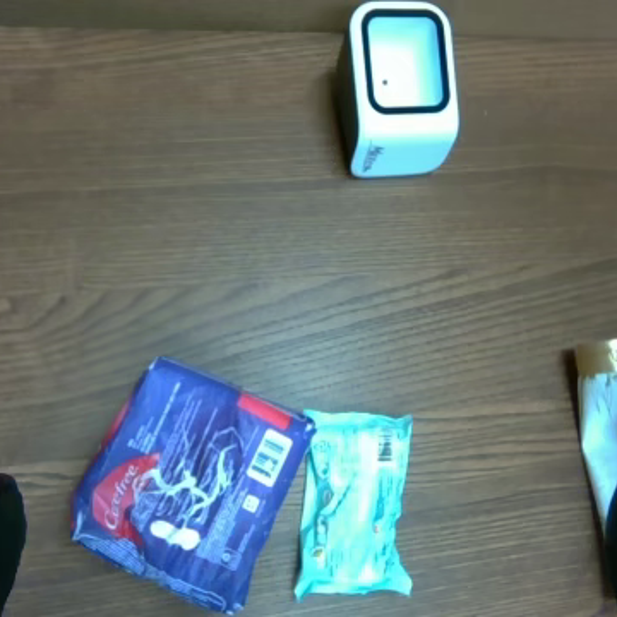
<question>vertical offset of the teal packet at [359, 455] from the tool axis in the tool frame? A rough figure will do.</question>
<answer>You'd move 20 cm down.</answer>
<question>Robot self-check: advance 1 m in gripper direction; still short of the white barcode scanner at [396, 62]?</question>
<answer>nope</answer>
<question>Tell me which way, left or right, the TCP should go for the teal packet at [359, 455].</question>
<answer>Right for the teal packet at [359, 455].</answer>
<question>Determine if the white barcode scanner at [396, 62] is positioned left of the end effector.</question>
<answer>nope</answer>
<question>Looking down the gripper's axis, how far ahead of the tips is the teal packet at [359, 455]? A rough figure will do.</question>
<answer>About 24 cm along the axis.</answer>
